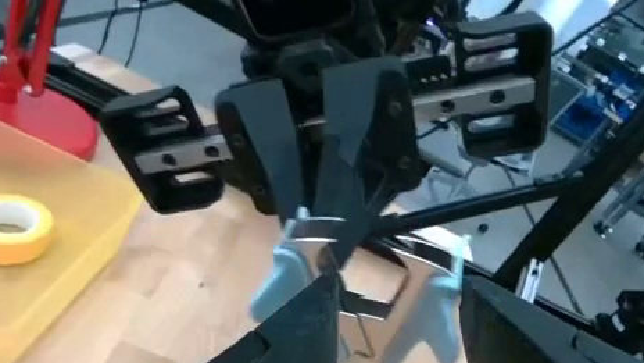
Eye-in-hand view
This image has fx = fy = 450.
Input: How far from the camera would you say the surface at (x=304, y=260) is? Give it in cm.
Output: About 11.7 centimeters
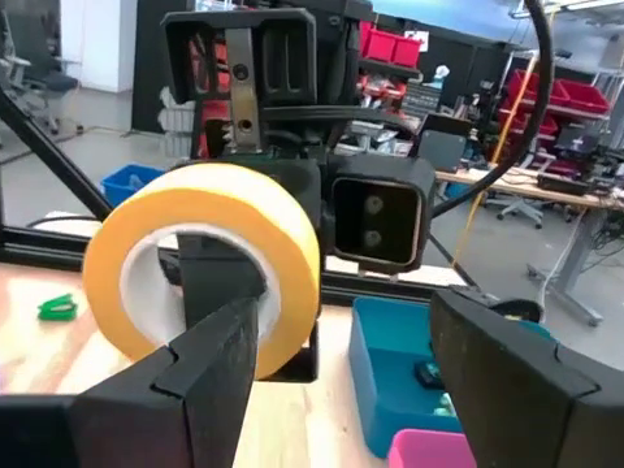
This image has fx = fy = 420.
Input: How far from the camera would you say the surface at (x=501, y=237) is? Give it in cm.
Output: About 388.5 centimeters
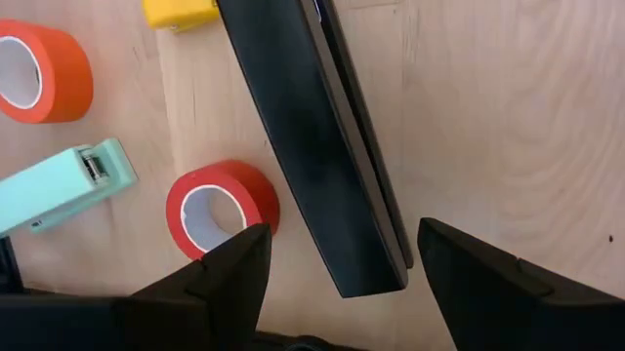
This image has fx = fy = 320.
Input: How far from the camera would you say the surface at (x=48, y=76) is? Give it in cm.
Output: About 18.8 centimeters
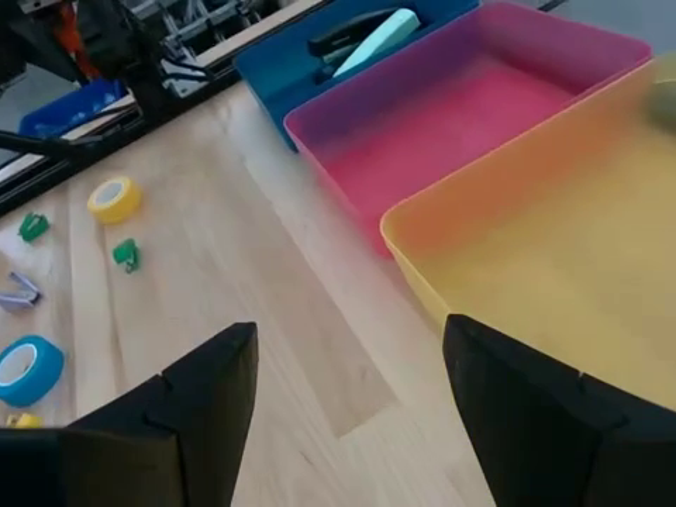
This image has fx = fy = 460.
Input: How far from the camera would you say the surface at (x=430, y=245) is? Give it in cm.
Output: About 35.5 centimeters
